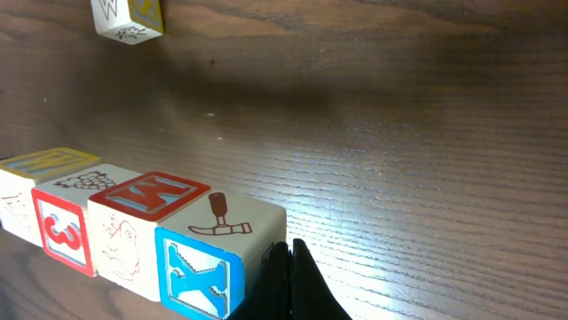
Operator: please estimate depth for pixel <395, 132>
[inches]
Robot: approx. 6.3 inches
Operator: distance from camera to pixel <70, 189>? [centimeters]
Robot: approx. 11.0 centimeters
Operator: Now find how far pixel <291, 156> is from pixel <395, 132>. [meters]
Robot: approx. 0.063 meters
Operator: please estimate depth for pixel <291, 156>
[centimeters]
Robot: approx. 18.2 centimeters
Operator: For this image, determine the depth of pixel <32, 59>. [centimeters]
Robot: approx. 25.4 centimeters
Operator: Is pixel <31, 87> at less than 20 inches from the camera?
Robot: yes
